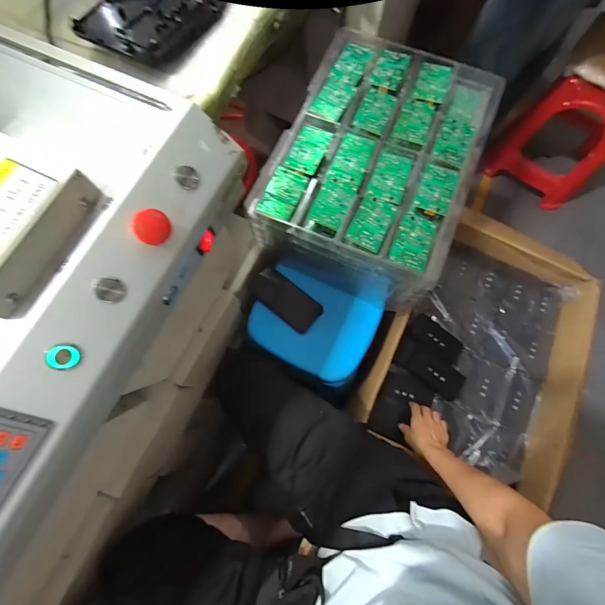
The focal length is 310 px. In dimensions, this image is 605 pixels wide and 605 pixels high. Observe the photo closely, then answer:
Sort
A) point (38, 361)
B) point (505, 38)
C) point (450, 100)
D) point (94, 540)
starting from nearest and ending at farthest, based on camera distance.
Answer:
point (38, 361) < point (94, 540) < point (450, 100) < point (505, 38)

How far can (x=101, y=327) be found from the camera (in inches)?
9.88

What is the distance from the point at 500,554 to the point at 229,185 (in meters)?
0.492

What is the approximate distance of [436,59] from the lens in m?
0.629

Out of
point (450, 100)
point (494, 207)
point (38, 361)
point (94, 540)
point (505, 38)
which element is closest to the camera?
point (38, 361)

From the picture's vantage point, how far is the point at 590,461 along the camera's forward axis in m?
1.063

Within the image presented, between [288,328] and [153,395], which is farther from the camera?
[288,328]

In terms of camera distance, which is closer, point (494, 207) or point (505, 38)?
point (505, 38)

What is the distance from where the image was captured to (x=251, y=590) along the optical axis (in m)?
0.481

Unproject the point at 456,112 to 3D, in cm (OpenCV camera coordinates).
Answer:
(31.7, -39.1, 63.3)

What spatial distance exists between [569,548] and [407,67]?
2.492 ft

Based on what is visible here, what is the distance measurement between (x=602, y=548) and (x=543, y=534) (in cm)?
3.6

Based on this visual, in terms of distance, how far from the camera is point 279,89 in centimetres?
111.7

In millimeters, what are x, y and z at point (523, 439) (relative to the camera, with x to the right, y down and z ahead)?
(521, 324, 726)

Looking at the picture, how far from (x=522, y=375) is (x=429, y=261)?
1.555ft

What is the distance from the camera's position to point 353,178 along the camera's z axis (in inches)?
22.44

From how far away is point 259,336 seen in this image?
67.4cm

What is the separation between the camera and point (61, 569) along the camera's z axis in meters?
0.475

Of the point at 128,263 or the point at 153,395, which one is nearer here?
the point at 128,263

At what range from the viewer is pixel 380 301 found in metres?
0.669

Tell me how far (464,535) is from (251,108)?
51.50 inches

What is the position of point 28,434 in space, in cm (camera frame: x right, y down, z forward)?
(-20.0, 9.6, 22.5)

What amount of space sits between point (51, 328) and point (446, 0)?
1316mm
